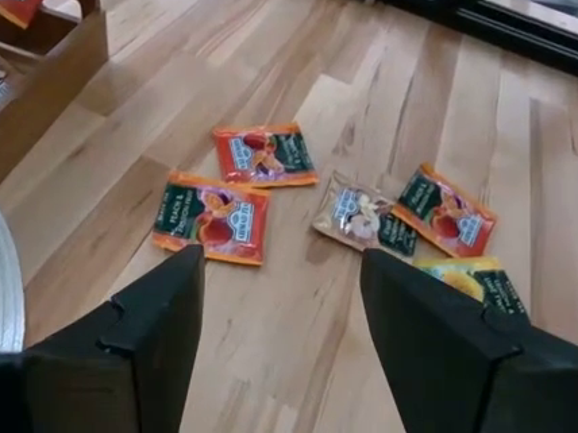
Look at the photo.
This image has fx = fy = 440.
(1) If the camera were pointing due north, would the orange-red tea packet at (x=212, y=212) be east or west of the pale vanilla-type packet at (x=353, y=219)?
A) west B) east
Solution: A
(2) If the gripper drifted off the orange-red tea packet at (x=212, y=212) and ended up over the pale vanilla-type packet at (x=353, y=219), which way did it drift, right or left?
A) right B) left
Solution: A
